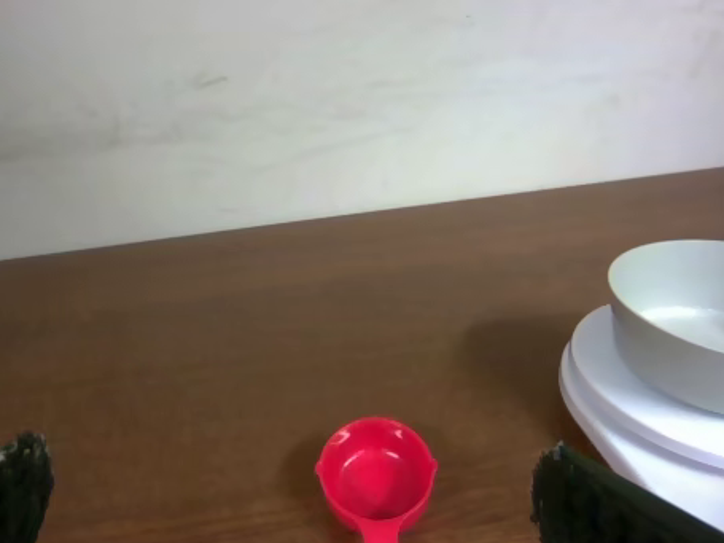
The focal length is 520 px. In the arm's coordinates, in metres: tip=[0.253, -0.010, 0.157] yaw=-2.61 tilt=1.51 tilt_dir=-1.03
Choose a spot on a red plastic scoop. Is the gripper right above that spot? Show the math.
Red plastic scoop: pixel (376, 467)
Going straight down, the gripper lands: below the picture
Offset right in the picture ≈ 0.023 m
Offset up in the picture ≈ 0.134 m
Picture right, in the arm's axes = (cos(yaw), sin(yaw)) = (cos(-2.61), sin(-2.61)) = (-0.862, -0.507)
Picture up, in the arm's axes = (-sin(yaw), cos(yaw)) = (0.507, -0.862)
Move = offset right × picture right + offset up × picture up = 0.023 × (-0.862, -0.507) + 0.134 × (0.507, -0.862) = (0.048, -0.127) m
Goal = tip + move = (0.253, -0.010) + (0.048, -0.127) = (0.301, -0.137) m
Length of the move = √(0.048² + (-0.127)²) = 0.136 m
Lined up (within 0.02 m)? 0.136 ≥ 0.02, so no
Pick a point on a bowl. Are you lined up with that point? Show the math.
Bowl: pixel (712, 295)
Going straight down, the gripper lands: below the picture
Offset right in the picture ≈ 0.242 m
Offset up in the picture ≈ 0.207 m
Picture right, in the arm's axes = (cos(yaw), sin(yaw)) = (cos(-2.61), sin(-2.61)) = (-0.862, -0.507)
Picture up, in the arm's axes = (-sin(yaw), cos(yaw)) = (0.507, -0.862)
Move = offset right × picture right + offset up × picture up = 0.242 × (-0.862, -0.507) + 0.207 × (0.507, -0.862) = (-0.104, -0.301) m
Goal = tip + move = (0.253, -0.010) + (-0.104, -0.301) = (0.149, -0.311) m
Length of the move = √((-0.104)² + (-0.301)²) = 0.318 m
Lined up (within 0.02 m)? 0.318 ≥ 0.02, so no
